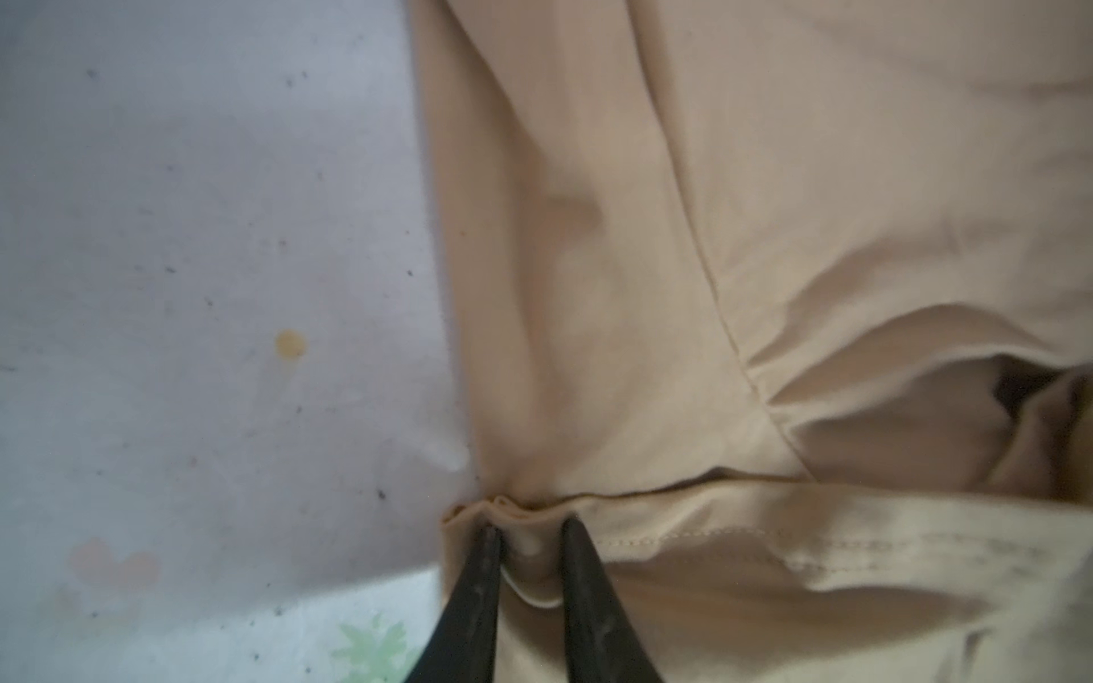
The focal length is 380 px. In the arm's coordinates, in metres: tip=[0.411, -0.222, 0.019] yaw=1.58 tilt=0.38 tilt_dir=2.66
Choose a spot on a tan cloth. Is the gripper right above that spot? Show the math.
Tan cloth: pixel (591, 296)
Where the gripper would land: (530, 551)
Error right in the picture ≈ 0.015 m
Error up in the picture ≈ 0.058 m
Picture right, in the arm's axes = (cos(yaw), sin(yaw)) = (cos(1.58), sin(1.58)) = (-0.009, 1.000)
Picture up, in the arm's axes = (-sin(yaw), cos(yaw)) = (-1.000, -0.009)
Move = error right × picture right + error up × picture up = 0.015 × (-0.009, 1.000) + 0.058 × (-1.000, -0.009) = (-0.058, 0.014) m
Goal = tip + move = (0.411, -0.222) + (-0.058, 0.014) = (0.353, -0.208) m
Length of the move = √((-0.058)² + 0.014²) = 0.060 m
Lined up (within 0.02 m)? 0.060 ≥ 0.02, so no
